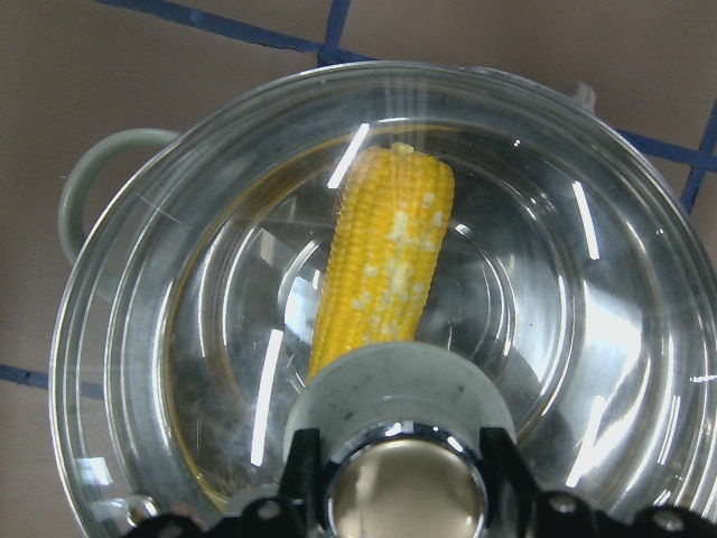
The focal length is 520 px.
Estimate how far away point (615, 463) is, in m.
0.232
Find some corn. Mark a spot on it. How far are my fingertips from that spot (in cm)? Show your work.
Where the fingertips would meet: pixel (399, 456), depth ≈ 16.0 cm
Corn: pixel (397, 202), depth ≈ 23.3 cm
Forward = object depth − fingertip depth = 23.3 − 16.0 = 7.3 cm
Right of the fingertips ≈ 0.4 cm
Down from the fingertips ≈ -8.7 cm
Straight-line distance = √(forward² + right² + down²) = √(7.3² + 0.4² + (-8.7)²) = 11.4 cm
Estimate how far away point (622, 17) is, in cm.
30.7
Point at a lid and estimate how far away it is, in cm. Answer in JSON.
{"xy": [574, 288], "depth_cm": 27.0}
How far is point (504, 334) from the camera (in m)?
0.297
